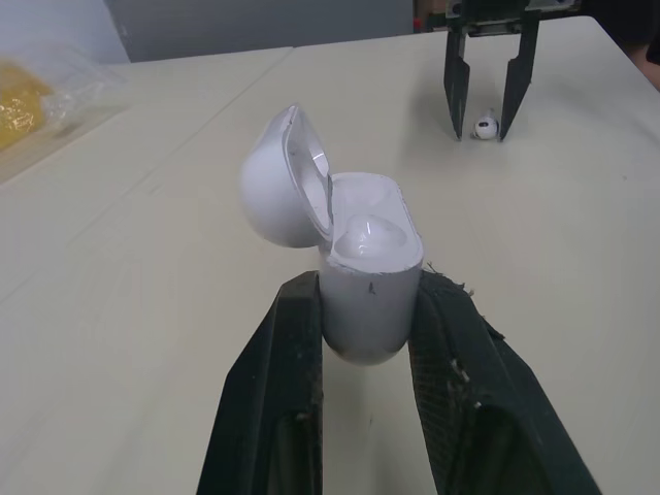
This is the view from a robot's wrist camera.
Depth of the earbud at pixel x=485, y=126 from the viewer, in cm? 29.2 cm
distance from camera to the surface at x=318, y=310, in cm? 7.6 cm
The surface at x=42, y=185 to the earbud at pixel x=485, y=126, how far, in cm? 39.0 cm
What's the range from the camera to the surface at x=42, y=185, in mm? 372 mm
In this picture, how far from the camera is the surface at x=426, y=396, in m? 0.074 m
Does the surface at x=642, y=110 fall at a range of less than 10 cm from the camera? No
